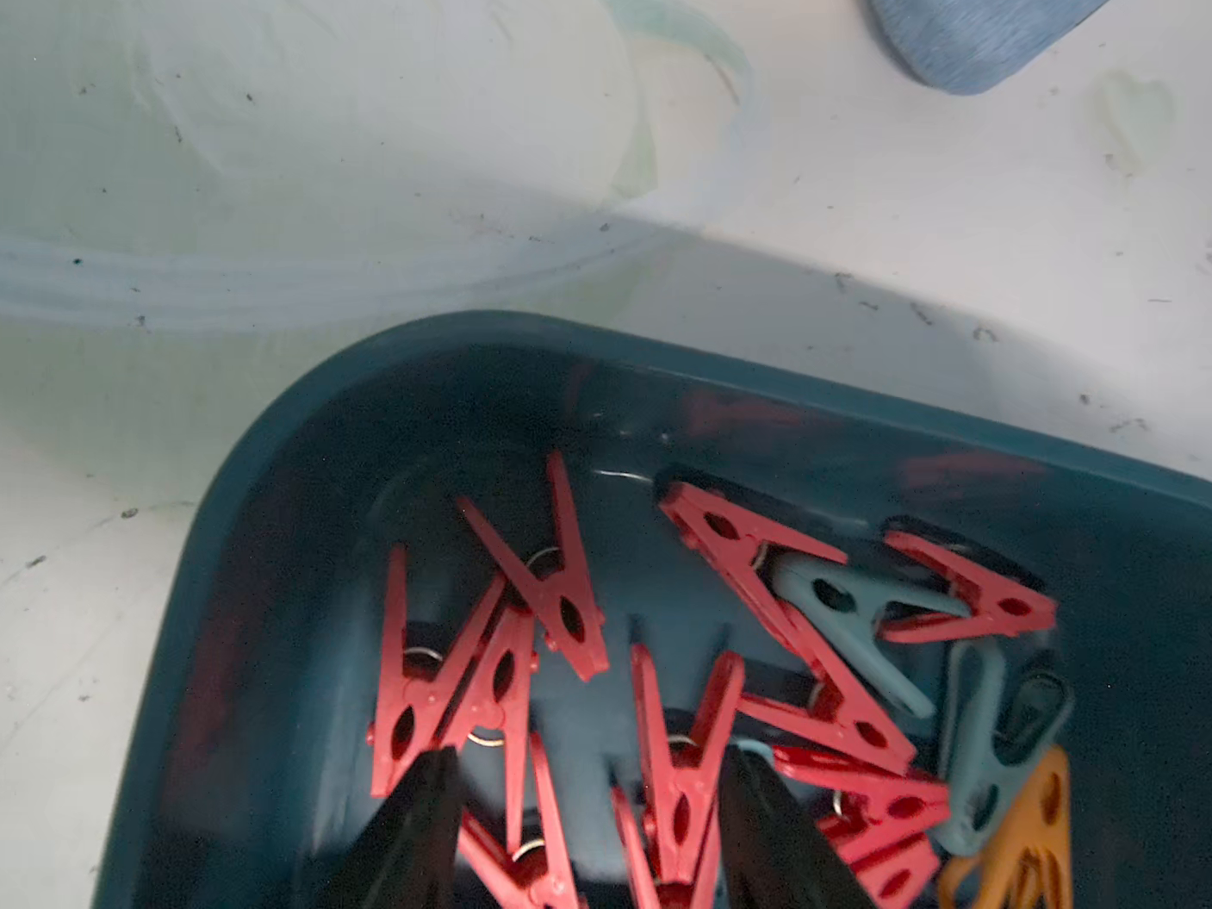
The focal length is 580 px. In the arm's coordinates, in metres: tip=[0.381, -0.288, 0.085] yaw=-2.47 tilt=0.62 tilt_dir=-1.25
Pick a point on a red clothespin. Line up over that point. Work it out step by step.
Red clothespin: pixel (680, 768)
Where the gripper would land: (536, 658)
Gap right in the picture ≈ 0.038 m
Gap up in the picture ≈ -0.029 m
Picture right, in the arm's axes = (cos(yaw), sin(yaw)) = (cos(-2.47), sin(-2.47)) = (-0.783, -0.622)
Picture up, in the arm's axes = (-sin(yaw), cos(yaw)) = (0.622, -0.783)
Move = gap right · picture right + gap up · picture up = 0.038 · (-0.783, -0.622) + (-0.029) · (0.622, -0.783) = (-0.048, -0.001) m
New position = tip + move = (0.381, -0.288) + (-0.048, -0.001) = (0.333, -0.289) m
Distance to move = √((-0.048)² + (-0.001)²) = 0.048 m
Lined up already (within 0.02 m)? 0.048 ≥ 0.02, so no
